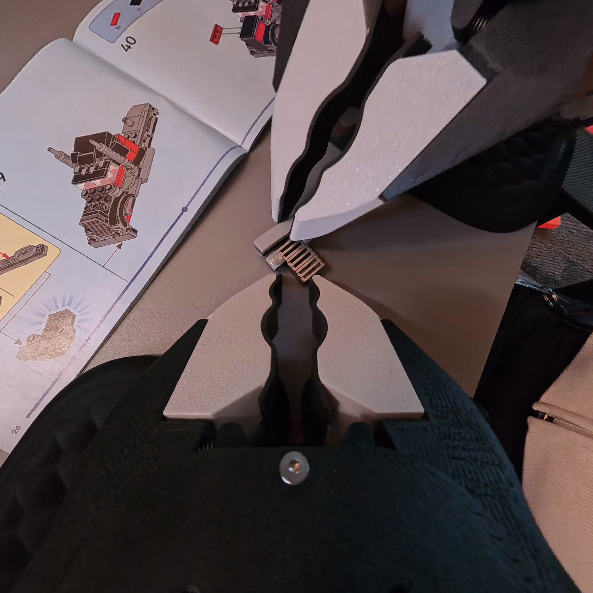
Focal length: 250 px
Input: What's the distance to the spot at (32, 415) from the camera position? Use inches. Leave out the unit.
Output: 4.7
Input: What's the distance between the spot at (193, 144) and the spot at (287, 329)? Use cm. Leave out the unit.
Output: 12.4
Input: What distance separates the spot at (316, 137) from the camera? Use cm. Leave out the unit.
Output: 10.4
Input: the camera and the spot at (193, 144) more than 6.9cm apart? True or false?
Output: True.
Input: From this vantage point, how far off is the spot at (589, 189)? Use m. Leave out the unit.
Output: 0.287
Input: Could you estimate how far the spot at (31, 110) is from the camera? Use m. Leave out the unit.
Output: 0.142
